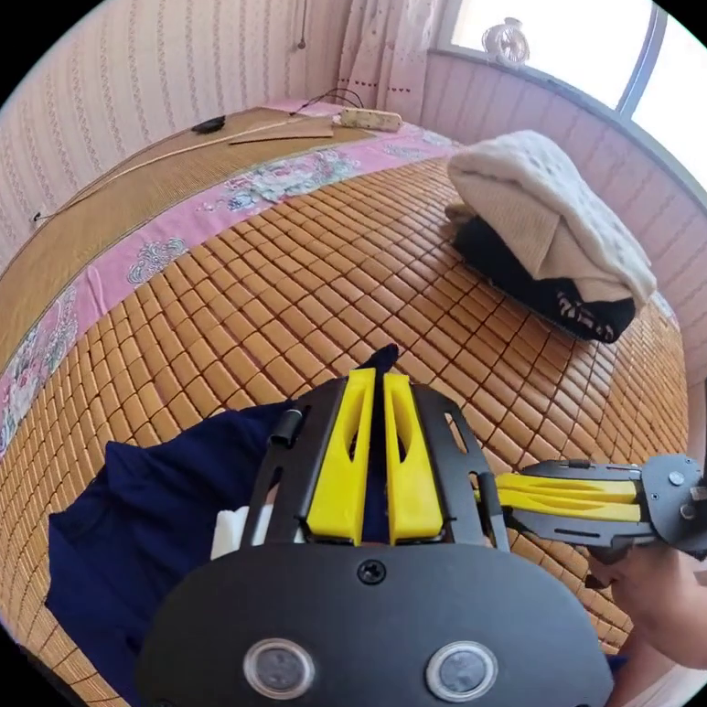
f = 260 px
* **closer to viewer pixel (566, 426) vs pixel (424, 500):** pixel (424, 500)
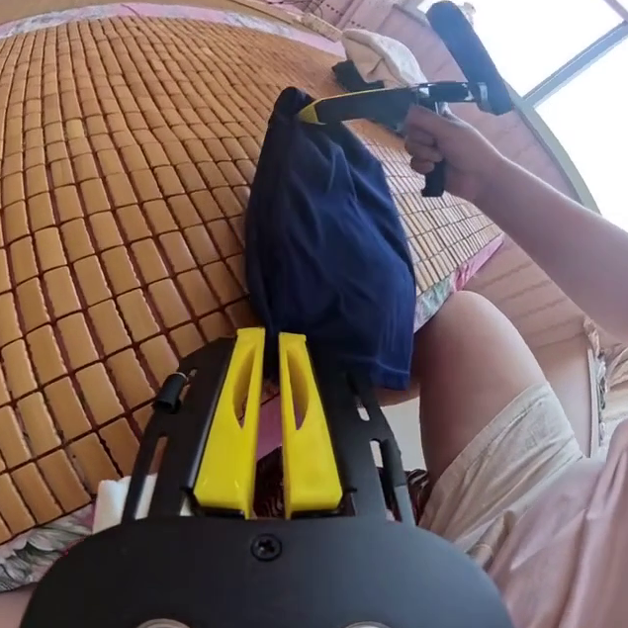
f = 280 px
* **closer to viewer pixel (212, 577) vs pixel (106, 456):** pixel (212, 577)
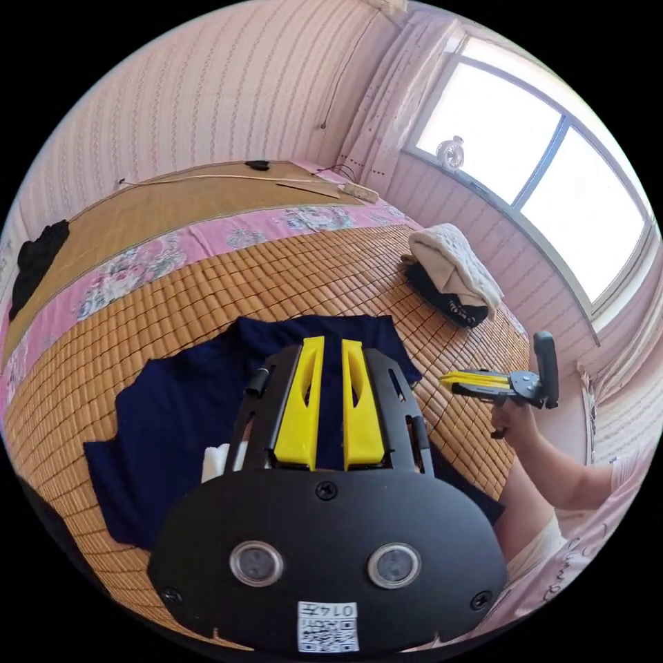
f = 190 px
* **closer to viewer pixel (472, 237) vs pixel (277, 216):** pixel (277, 216)
